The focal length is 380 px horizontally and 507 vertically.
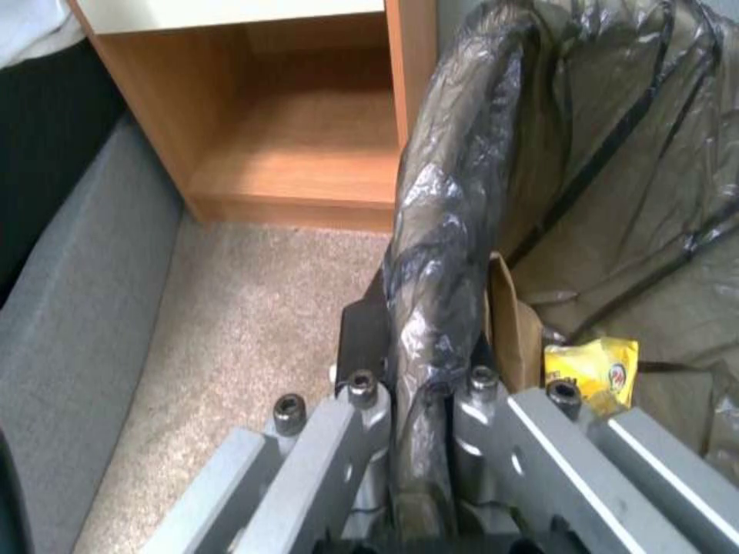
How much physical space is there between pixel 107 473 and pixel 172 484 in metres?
0.106

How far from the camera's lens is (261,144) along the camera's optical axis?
657 millimetres

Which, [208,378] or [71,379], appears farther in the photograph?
[208,378]

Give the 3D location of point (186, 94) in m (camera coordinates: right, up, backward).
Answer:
(-0.305, 0.232, -0.625)

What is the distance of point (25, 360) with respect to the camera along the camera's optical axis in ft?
1.371

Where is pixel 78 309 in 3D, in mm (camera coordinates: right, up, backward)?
(-373, -28, -480)

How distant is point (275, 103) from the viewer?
0.699m

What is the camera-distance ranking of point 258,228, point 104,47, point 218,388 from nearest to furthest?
point 104,47 → point 218,388 → point 258,228

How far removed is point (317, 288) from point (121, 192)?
0.981 ft

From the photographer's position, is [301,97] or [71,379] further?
[301,97]

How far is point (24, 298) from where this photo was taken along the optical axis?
42.8 cm

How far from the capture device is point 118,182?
20.85 inches

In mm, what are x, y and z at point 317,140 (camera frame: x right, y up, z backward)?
(-89, 177, -640)

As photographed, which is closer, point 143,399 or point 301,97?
point 143,399

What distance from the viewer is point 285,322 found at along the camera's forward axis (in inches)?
23.22

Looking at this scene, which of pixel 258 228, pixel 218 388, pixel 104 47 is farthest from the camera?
pixel 258 228

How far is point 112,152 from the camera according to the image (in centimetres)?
51.9

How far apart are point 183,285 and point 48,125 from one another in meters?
0.257

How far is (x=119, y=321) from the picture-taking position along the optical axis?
0.542 m

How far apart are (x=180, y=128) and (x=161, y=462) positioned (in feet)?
1.286

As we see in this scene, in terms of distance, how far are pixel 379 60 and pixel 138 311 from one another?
522 millimetres

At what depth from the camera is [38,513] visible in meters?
0.444

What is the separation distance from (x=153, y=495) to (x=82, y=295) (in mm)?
221
